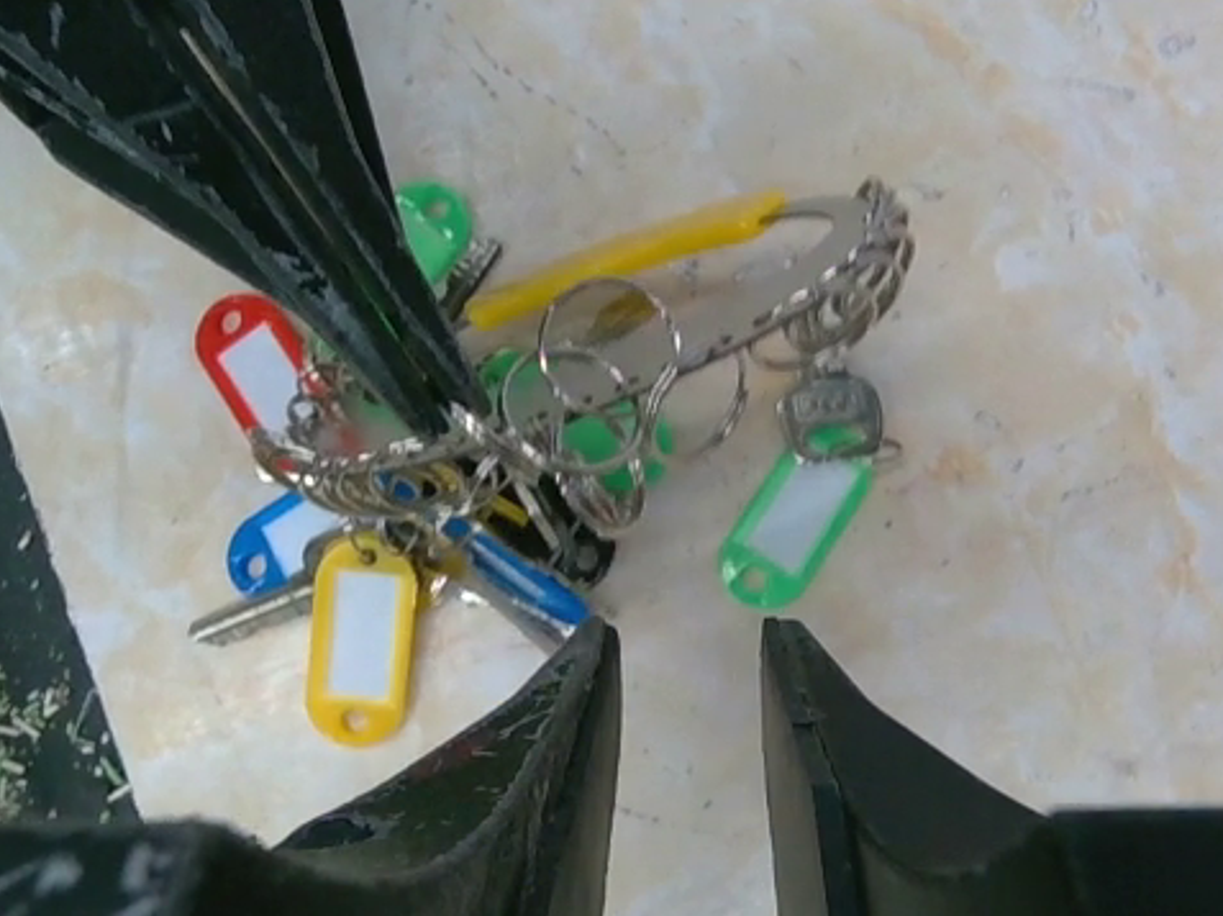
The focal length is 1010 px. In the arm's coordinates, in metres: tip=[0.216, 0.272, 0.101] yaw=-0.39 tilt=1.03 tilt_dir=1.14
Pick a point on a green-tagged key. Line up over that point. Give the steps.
Green-tagged key: at (801, 509)
Where the gripper would land: (673, 649)
Gap right in the image ≈ 0.029 m
Gap up in the image ≈ 0.034 m
Image right, in the arm's axes = (cos(yaw), sin(yaw)) = (cos(-0.39), sin(-0.39)) = (0.925, -0.380)
Image up, in the arm's axes = (-sin(yaw), cos(yaw)) = (0.380, 0.925)
Move = gap right · image right + gap up · image up = 0.029 · (0.925, -0.380) + 0.034 · (0.380, 0.925) = (0.040, 0.020) m
Target = tip + move = (0.216, 0.272) + (0.040, 0.020) = (0.256, 0.292) m
Distance to move = √(0.040² + 0.020²) = 0.045 m
Lined up before the move (within 0.02 m)? 0.045 ≥ 0.02, so no
